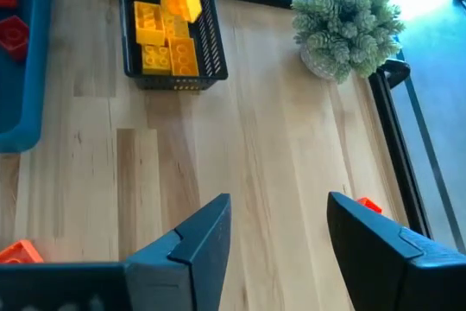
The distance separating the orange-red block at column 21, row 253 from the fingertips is 10 inches.
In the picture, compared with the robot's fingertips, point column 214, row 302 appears lower.
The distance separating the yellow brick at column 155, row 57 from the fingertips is 12 inches.
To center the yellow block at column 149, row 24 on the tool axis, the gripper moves 5 inches to the left and 3 inches up.
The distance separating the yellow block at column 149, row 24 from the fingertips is 12 inches.
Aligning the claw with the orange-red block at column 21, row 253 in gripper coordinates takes 9 inches to the left and 4 inches down.
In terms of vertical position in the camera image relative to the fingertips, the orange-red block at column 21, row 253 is further down.
